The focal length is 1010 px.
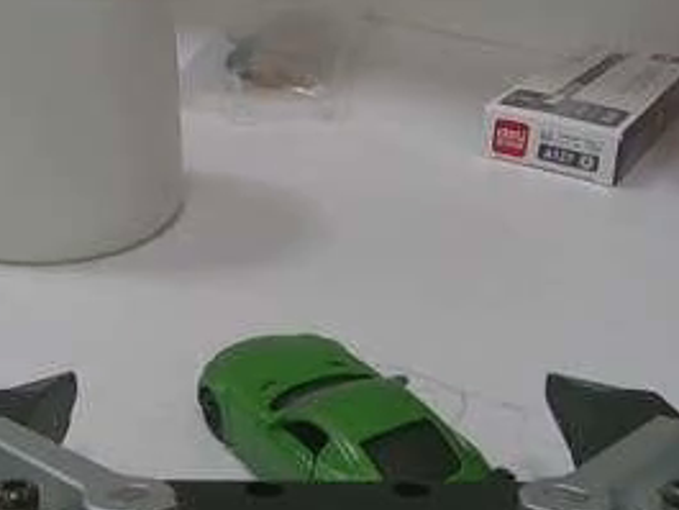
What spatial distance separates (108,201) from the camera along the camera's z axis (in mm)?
310

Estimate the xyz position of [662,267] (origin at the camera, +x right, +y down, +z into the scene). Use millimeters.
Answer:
(105, 4, 335)

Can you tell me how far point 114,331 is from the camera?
27.6 centimetres

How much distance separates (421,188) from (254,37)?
0.174 m

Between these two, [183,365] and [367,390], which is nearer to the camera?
[367,390]

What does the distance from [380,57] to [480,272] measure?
262mm

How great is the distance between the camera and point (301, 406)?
21.4cm

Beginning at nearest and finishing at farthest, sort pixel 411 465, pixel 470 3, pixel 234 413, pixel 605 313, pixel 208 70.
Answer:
1. pixel 411 465
2. pixel 234 413
3. pixel 605 313
4. pixel 208 70
5. pixel 470 3

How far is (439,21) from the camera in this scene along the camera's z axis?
0.613 meters

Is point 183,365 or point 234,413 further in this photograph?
point 183,365

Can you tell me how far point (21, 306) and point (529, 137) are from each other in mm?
217

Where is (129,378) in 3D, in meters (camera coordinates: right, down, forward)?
(-0.054, 0.031, 0.257)

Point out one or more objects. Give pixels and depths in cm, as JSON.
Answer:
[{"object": "tiny green toy car", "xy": [342, 413], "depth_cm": 21.0}, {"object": "small box", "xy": [590, 114], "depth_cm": 40.8}, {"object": "white lidded mug", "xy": [42, 85], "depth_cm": 28.6}]

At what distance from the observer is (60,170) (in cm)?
29.8

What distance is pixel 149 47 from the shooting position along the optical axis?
30.4 cm

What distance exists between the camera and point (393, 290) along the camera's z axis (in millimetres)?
309

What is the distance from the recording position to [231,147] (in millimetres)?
415

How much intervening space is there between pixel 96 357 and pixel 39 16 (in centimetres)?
9.9
